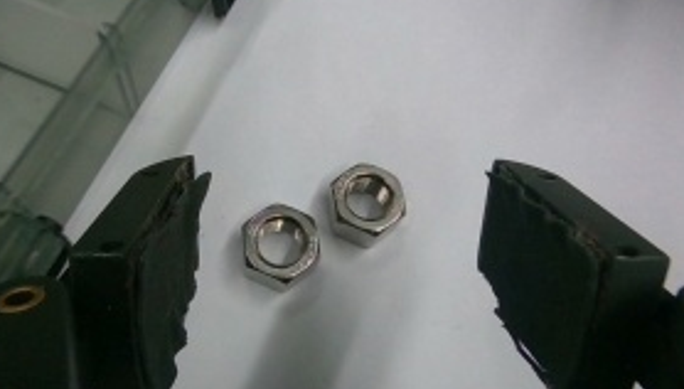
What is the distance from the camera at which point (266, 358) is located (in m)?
0.145

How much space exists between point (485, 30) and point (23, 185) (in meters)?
0.165

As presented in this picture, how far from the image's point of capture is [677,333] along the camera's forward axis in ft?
0.230

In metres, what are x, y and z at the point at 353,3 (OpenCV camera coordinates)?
(0.004, -0.071, 0.199)

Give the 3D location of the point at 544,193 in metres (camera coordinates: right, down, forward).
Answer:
(0.033, 0.000, 0.090)

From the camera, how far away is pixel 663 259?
0.073 m

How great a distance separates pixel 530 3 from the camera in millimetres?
213

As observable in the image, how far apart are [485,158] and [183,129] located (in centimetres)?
10.0

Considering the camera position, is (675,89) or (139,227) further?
(675,89)

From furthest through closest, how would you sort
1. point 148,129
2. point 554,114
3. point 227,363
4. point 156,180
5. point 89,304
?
1. point 554,114
2. point 148,129
3. point 227,363
4. point 156,180
5. point 89,304

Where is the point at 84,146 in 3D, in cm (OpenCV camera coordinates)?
(-7.0, -1.3, 13.9)

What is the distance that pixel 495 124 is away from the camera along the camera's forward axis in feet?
0.616

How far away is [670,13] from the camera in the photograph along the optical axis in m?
0.223

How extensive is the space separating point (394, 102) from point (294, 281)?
7.3 centimetres

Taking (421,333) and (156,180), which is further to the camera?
(421,333)

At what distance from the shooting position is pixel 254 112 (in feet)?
0.570

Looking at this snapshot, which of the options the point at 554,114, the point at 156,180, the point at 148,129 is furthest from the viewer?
the point at 554,114

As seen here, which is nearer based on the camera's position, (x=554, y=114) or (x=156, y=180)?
(x=156, y=180)

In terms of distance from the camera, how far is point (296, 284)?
15.3 cm

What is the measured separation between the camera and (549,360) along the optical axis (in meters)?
0.085

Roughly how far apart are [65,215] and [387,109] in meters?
0.107

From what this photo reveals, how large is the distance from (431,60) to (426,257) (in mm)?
74
